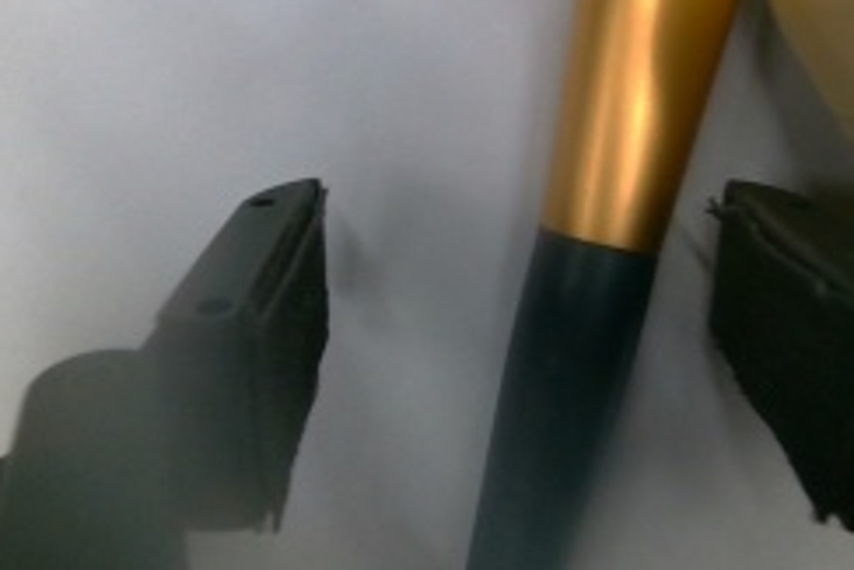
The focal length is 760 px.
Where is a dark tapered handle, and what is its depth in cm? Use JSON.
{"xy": [586, 291], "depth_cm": 9.9}
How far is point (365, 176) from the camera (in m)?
0.113
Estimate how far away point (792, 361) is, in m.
0.078
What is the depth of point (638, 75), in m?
0.097
